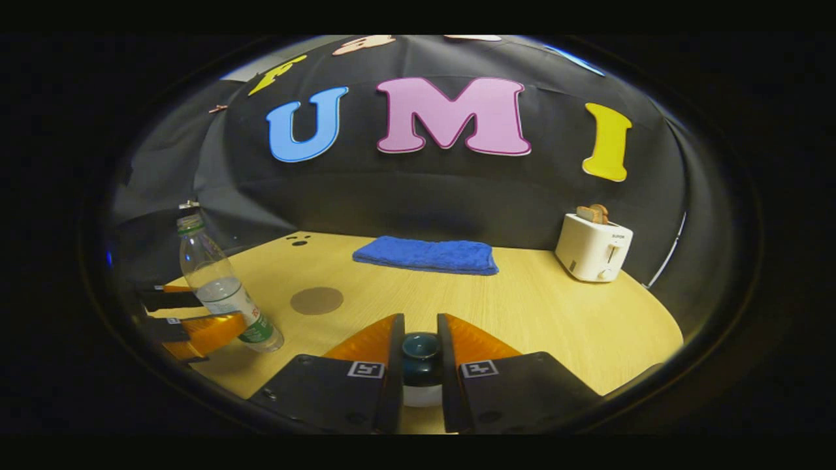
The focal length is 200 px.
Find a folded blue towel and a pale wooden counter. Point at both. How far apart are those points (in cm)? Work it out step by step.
Folded blue towel: pixel (424, 254), depth ≈ 47.7 cm
Pale wooden counter: pixel (555, 313), depth ≈ 26.4 cm
Gap across the image ≈ 25.4 cm
Depth gap = 47.7 - 26.4 = 21.3 cm
Total distance = √(gap across the image² + depth gap²) = √(25.4² + 21.3²) = 33.1 cm
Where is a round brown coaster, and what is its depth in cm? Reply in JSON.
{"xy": [317, 300], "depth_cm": 31.3}
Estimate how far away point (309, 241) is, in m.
0.59
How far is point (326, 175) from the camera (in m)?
0.51
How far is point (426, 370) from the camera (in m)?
0.09
